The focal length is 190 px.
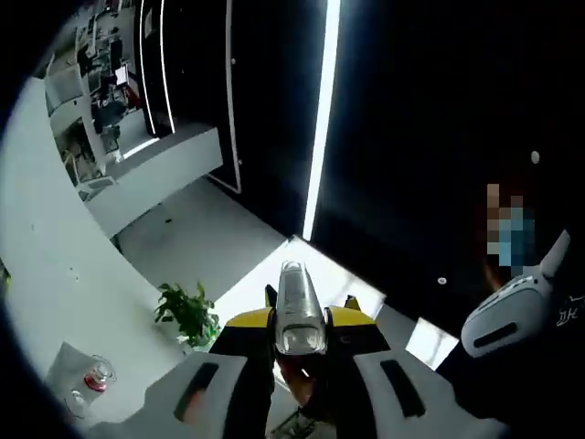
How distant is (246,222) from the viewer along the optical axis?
3342mm

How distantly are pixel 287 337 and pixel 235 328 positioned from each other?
0.095 ft

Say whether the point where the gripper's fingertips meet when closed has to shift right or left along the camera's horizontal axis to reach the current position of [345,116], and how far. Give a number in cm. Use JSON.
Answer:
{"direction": "right", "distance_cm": 53.0}

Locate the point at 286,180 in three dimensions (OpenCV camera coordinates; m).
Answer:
(-0.145, -0.585, 2.878)

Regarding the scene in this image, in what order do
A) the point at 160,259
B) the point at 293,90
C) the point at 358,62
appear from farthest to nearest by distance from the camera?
the point at 160,259 > the point at 293,90 > the point at 358,62

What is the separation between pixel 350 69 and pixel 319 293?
2804 mm

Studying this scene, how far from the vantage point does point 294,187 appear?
112.02 inches

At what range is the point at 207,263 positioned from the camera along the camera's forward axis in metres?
2.683

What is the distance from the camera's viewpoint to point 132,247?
2.556 m

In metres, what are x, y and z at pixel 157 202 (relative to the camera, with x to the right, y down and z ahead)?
(-2.245, -0.275, 2.552)

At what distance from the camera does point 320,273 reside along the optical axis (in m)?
2.826

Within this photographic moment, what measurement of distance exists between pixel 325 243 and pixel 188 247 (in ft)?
7.410

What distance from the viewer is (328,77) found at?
1.316 metres

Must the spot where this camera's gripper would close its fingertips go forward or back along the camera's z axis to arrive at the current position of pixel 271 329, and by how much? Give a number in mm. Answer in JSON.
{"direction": "back", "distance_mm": 31}

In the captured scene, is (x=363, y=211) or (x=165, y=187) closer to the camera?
(x=363, y=211)

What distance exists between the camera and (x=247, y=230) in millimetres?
3236

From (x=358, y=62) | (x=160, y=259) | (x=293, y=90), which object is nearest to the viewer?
(x=358, y=62)

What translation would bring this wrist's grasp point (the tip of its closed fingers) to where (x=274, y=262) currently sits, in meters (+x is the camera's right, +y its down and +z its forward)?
(-0.326, 0.597, 2.781)

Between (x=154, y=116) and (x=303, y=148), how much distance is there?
521.8 centimetres

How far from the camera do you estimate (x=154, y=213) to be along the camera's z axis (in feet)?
10.330

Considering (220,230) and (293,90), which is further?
(220,230)

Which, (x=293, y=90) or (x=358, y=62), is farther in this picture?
(x=293, y=90)

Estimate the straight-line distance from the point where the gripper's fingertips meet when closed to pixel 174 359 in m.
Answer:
0.896

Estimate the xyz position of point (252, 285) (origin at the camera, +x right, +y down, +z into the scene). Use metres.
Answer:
(-0.617, 0.940, 2.596)

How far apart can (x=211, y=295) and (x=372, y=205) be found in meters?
2.434

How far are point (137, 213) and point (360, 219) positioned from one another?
3.336m

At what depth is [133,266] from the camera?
92.47 inches
